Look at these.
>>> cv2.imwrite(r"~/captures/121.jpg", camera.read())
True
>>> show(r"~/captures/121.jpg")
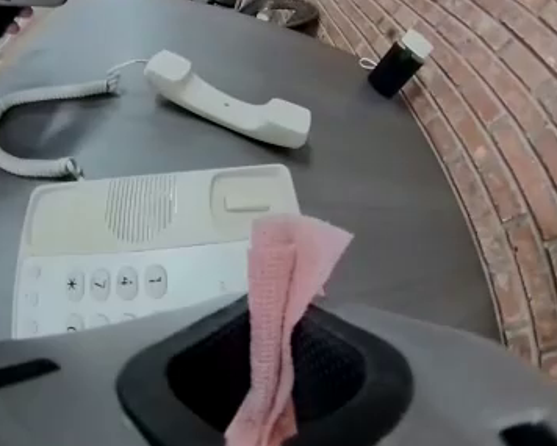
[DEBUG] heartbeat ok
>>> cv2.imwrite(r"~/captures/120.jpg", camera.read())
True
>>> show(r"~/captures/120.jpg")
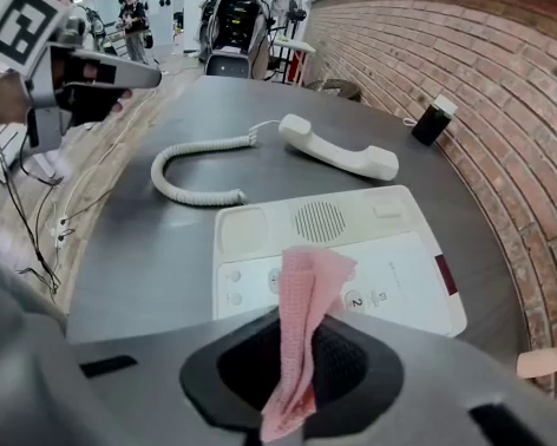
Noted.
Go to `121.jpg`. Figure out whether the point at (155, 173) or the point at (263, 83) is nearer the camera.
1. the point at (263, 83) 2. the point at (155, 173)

2

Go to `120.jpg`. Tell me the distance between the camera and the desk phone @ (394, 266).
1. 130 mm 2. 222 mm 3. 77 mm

1

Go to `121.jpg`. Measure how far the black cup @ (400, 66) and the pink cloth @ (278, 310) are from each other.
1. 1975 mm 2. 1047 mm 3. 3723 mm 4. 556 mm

4

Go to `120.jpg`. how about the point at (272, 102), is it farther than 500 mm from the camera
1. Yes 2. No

2

